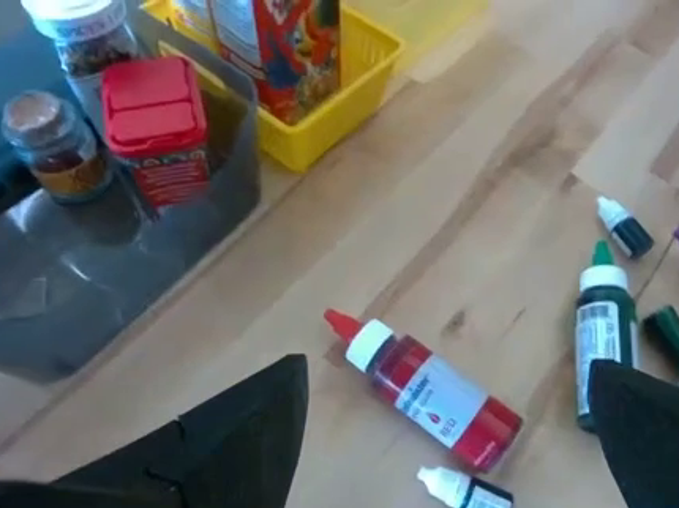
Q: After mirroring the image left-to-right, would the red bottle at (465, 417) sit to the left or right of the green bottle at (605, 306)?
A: Right.
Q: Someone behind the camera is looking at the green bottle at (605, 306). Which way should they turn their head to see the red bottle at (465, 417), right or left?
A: Left.
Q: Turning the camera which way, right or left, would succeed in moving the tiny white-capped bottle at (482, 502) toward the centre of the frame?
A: Right.
